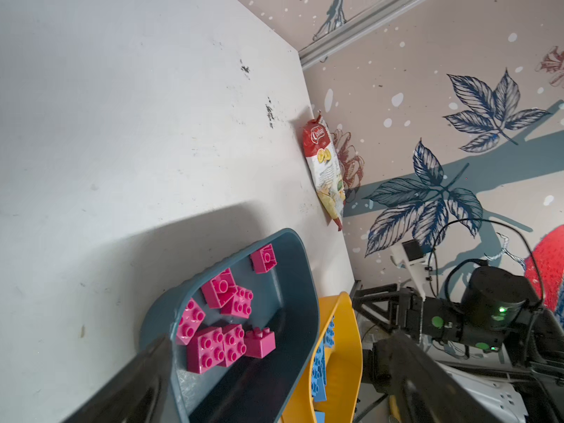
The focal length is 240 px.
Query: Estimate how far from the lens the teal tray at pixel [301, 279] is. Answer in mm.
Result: 378 mm
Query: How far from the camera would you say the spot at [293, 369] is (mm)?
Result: 302 mm
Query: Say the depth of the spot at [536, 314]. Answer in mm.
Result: 298 mm
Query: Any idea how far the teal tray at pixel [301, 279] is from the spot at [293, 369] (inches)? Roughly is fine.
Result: 5 in
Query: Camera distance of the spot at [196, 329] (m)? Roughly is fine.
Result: 0.24 m
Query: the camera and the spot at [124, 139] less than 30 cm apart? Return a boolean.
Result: true
